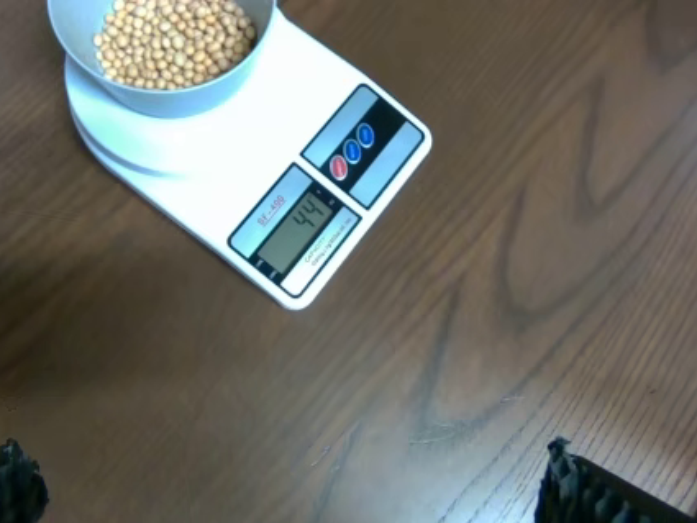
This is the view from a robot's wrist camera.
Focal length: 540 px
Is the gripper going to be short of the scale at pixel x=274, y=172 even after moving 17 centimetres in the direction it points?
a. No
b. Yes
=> b. Yes
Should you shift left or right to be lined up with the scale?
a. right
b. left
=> b. left
